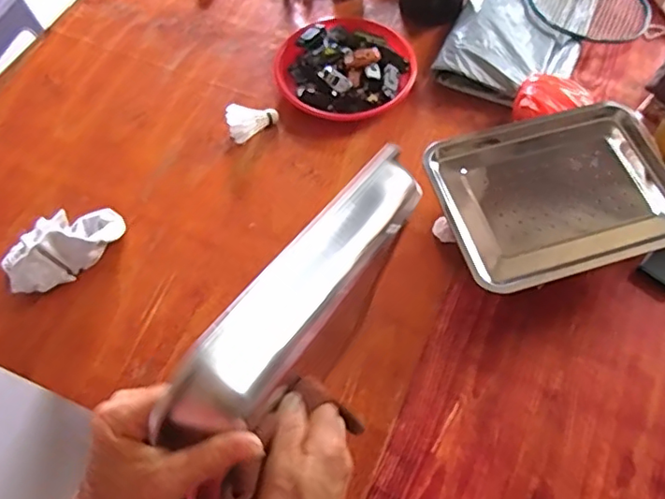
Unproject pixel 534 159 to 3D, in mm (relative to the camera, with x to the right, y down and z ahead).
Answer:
(308, -136, 865)

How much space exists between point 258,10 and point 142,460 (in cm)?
105.4

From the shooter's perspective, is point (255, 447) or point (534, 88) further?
point (534, 88)

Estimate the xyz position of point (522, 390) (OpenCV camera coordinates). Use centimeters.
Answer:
(26.1, 19.4, 77.7)

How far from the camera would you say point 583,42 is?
3.580 feet

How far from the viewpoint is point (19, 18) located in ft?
4.988

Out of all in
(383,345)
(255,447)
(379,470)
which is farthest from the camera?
(383,345)

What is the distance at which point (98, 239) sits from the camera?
0.884m

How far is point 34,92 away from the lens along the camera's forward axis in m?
1.077

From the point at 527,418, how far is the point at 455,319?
165mm

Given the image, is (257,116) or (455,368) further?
(257,116)

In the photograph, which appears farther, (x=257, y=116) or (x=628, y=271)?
(x=257, y=116)

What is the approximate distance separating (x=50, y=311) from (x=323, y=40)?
653 millimetres

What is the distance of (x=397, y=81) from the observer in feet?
3.379

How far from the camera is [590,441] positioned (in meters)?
0.742

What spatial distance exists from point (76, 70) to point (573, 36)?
94.6cm

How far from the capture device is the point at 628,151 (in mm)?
853

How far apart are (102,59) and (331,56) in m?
0.438

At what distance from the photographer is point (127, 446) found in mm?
315

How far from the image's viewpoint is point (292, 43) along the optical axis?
1.087 metres

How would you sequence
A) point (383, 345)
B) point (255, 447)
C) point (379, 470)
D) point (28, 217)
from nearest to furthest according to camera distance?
point (255, 447) < point (379, 470) < point (383, 345) < point (28, 217)

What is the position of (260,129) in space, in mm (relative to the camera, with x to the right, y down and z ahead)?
(-121, -204, 998)

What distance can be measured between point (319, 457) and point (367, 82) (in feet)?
2.622
